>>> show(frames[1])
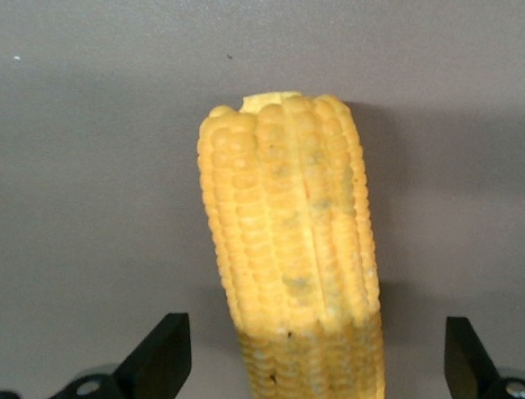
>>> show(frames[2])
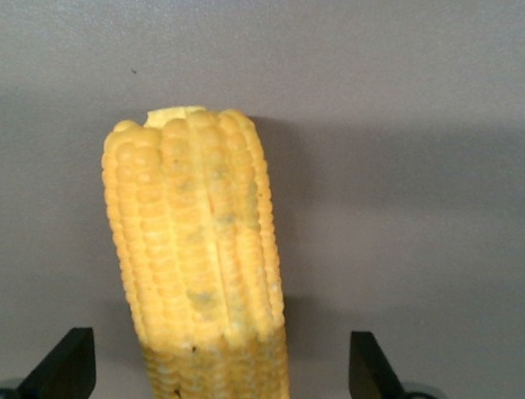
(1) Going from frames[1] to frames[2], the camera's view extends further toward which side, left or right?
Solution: Right
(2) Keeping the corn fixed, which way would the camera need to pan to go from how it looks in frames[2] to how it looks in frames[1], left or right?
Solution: Left
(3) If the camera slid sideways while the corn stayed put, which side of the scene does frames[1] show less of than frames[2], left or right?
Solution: Right
